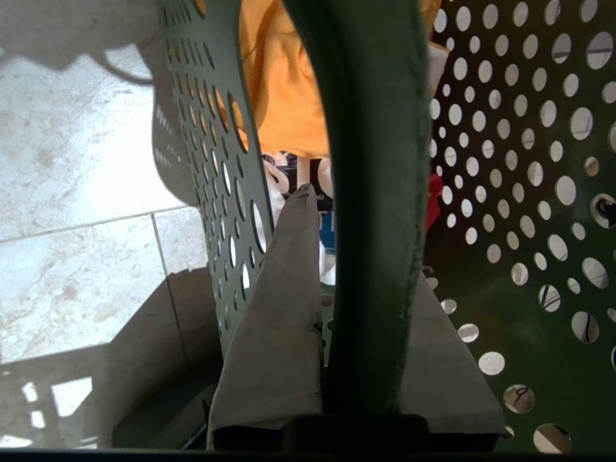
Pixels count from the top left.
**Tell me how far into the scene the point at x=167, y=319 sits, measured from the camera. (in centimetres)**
55.9 centimetres

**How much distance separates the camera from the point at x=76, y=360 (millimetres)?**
524 millimetres

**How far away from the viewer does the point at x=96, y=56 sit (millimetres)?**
424 millimetres

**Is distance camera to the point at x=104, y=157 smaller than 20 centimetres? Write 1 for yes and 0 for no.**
0

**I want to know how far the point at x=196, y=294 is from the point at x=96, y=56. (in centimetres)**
30.9 centimetres

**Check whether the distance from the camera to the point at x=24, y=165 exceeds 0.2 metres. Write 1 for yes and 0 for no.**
1

